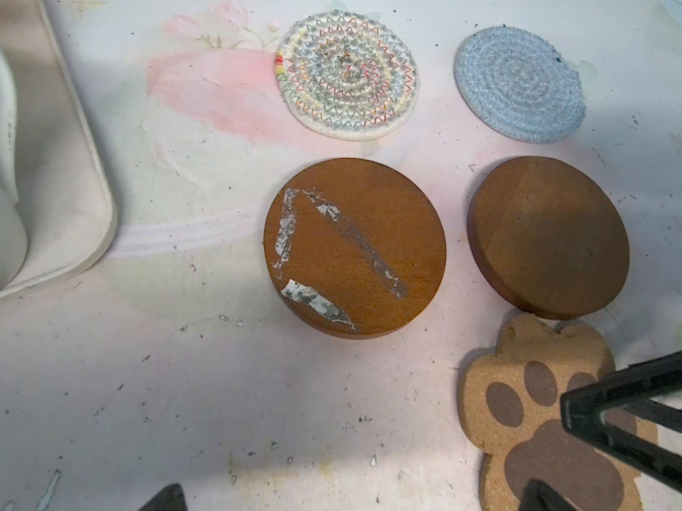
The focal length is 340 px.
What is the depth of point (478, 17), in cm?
29.3
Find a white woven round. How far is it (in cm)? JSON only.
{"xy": [346, 65], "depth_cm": 24.8}
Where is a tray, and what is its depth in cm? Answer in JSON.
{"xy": [65, 207], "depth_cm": 18.9}
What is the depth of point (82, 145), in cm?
20.0
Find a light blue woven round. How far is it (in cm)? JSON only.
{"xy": [518, 84], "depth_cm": 26.9}
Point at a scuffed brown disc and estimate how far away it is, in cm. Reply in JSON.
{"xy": [352, 230], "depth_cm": 20.5}
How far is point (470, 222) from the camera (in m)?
0.225
